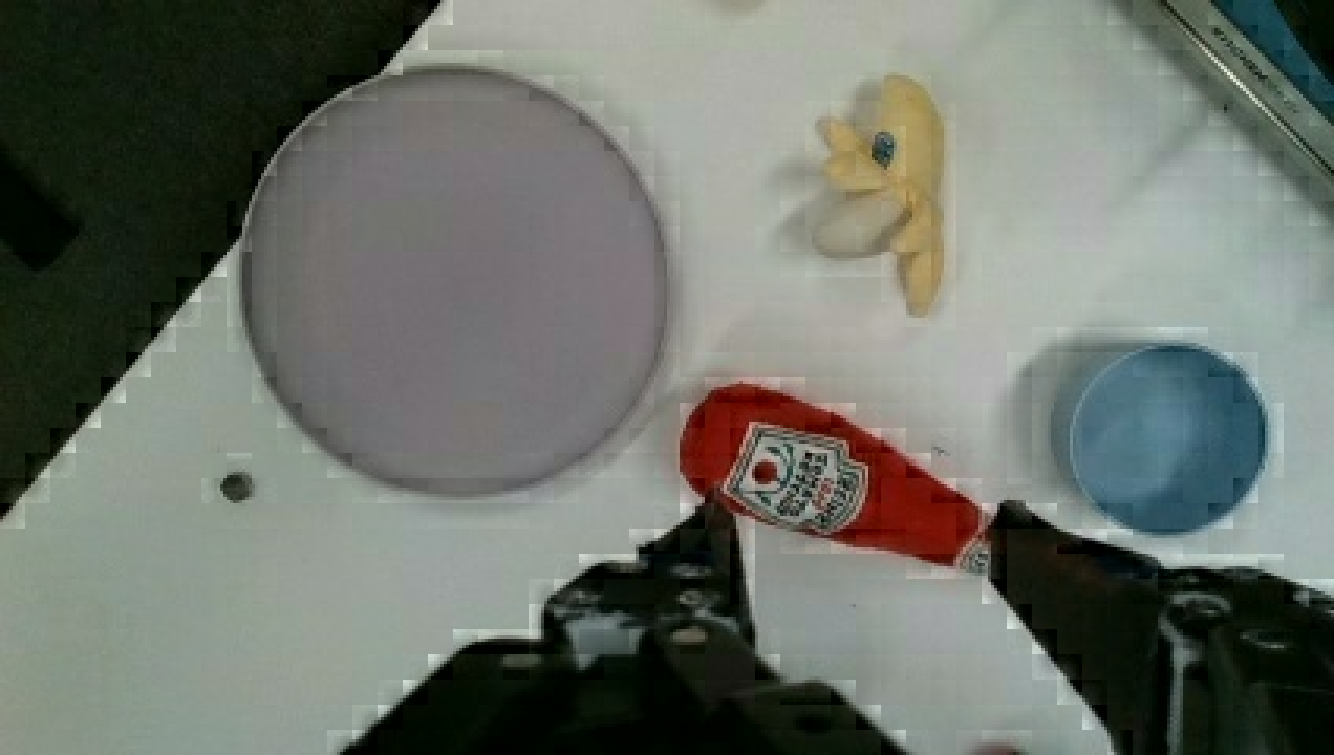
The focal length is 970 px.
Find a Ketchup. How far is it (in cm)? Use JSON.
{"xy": [835, 489], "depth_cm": 52.5}
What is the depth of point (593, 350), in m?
0.556
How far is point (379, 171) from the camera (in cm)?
52.8
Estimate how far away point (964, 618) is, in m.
0.583
